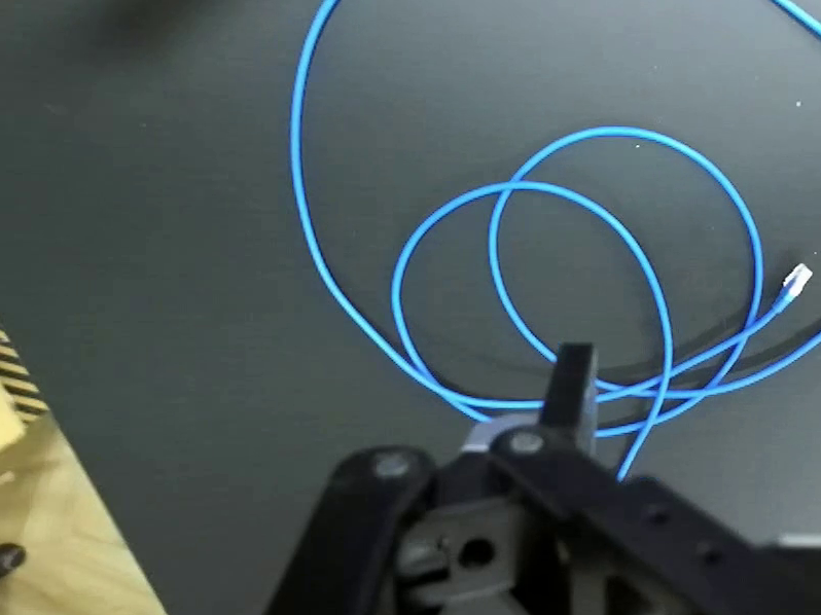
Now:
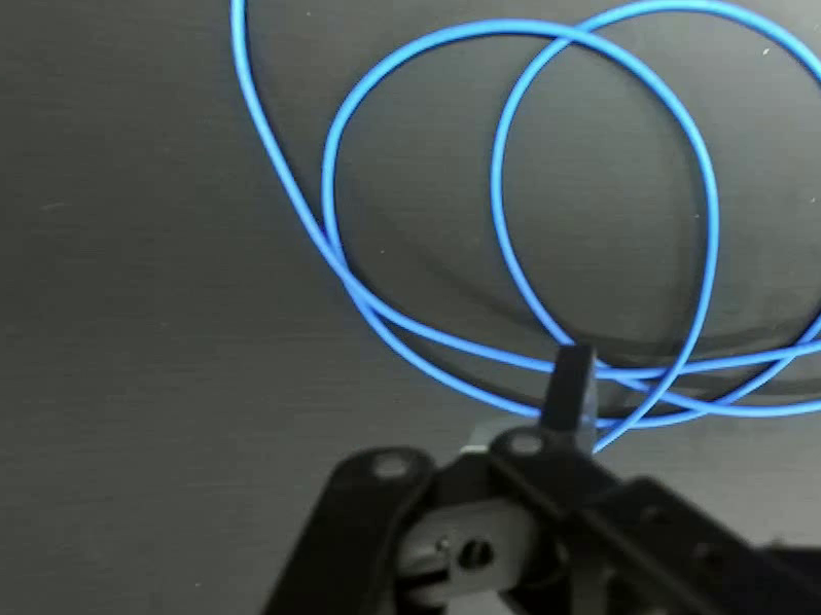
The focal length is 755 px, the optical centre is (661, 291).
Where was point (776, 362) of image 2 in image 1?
[735, 346]
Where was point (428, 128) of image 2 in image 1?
[447, 272]
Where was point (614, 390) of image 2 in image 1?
[634, 402]
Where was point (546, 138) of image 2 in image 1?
[522, 252]
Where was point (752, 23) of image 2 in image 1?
[621, 134]
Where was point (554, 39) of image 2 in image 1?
[501, 192]
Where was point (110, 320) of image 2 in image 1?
[306, 456]
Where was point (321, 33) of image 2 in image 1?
[364, 239]
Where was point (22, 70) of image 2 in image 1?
[208, 322]
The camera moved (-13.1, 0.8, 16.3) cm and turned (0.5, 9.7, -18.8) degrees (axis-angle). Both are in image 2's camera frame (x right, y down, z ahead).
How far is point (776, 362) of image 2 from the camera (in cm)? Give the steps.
Same point in image 1: (735, 346)
Lens distortion: small
With the camera's turn undone = (735, 346) rotated by (-0.5, -9.7, 18.8) degrees = (586, 353)
Shift in x = 586 − 776 = -190 px
Pixels from centre = 586 − 661 = -75 px
Depth = (focal length × move right − pixels from centre × move ahead) / shift = (755 × (-13.1) − (-75) × 16.3) / (-190) = (-9890.5 − (-1222.5)) / (-190) = -8668 / (-190) = 45.6 cm
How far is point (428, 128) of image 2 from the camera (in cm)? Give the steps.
Same point in image 1: (447, 272)
Lens distortion: small
With the camera's turn undone = (447, 272) rotated by (-0.5, -9.7, 18.8) degrees = (321, 184)
Shift in x = 321 − 428 = -107 px
Pixels from centre = 321 − 661 = -340 px
Depth = (focal length × move right − pixels from centre × move ahead) / shift = (755 × (-13.1) − (-340) × 16.3) / (-107) = (-9890.5 − (-5542)) / (-107) = -4348.5 / (-107) = 40.6 cm
